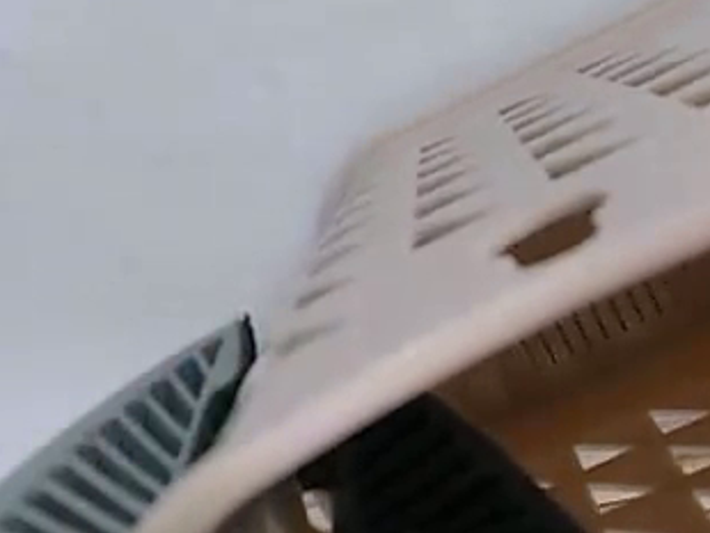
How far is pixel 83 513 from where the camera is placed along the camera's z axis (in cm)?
9.5

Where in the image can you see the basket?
[690, 197]

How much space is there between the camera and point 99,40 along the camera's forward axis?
0.22 meters

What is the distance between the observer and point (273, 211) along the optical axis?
0.736 ft

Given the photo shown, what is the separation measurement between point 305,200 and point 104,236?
4.6 cm

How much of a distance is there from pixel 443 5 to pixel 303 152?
4.3 cm

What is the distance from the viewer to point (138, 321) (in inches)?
9.09

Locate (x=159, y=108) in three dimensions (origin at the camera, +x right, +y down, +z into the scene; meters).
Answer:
(-0.043, -0.035, 0.224)

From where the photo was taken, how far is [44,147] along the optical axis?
0.746 feet

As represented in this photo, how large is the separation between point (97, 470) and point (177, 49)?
13.9 cm

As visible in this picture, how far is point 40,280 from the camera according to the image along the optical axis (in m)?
0.23

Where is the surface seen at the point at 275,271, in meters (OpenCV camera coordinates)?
(-0.017, 0.001, 0.226)

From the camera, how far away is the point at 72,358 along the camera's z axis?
0.23 metres

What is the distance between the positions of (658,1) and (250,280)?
0.339 ft

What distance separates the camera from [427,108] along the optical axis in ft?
0.71
